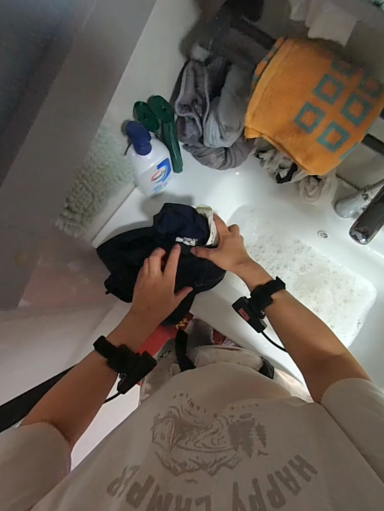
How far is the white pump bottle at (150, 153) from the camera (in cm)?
48.9
